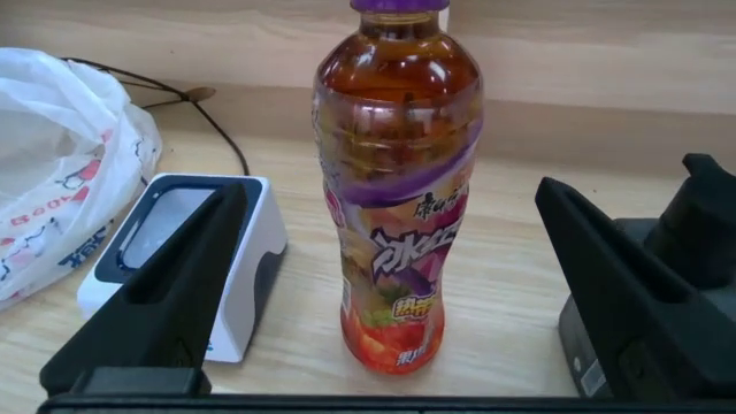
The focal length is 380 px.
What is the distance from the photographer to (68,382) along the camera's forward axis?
61 millimetres

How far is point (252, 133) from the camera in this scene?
1.532 feet

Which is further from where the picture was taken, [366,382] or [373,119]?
[366,382]

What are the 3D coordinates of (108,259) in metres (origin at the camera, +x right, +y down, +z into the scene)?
(-0.166, 0.033, 0.241)

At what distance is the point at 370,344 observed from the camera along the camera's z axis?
214 mm

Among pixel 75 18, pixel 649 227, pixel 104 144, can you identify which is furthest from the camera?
pixel 75 18

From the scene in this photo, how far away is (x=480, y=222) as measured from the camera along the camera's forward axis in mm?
334

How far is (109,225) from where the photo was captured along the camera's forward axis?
33.7 centimetres

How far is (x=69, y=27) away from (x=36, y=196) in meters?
0.335

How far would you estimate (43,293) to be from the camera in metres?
0.299

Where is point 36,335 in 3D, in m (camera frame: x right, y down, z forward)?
(-0.239, 0.092, 0.271)

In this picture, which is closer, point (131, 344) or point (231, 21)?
point (131, 344)

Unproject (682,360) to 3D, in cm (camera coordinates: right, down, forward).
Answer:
(5.6, 2.7, 6.6)

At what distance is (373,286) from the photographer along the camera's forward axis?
0.580 feet

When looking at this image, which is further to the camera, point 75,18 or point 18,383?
point 75,18

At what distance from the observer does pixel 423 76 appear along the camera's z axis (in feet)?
0.368

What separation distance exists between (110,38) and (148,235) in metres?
0.484

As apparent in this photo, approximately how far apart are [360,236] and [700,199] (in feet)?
0.429

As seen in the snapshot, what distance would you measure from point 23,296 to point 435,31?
35.7cm

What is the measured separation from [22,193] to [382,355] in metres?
0.431

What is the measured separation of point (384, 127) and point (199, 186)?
20.9 centimetres

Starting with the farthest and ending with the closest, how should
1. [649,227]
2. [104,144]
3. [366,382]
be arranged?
[104,144]
[366,382]
[649,227]

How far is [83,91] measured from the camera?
40.1 cm
